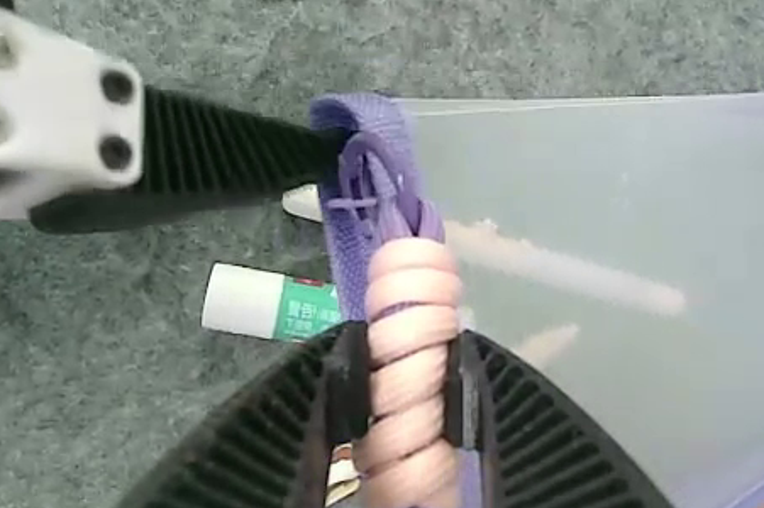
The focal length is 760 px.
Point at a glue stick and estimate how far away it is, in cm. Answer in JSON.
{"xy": [248, 302], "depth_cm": 22.1}
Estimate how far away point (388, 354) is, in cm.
13.3
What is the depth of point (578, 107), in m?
0.280
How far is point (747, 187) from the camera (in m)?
0.291
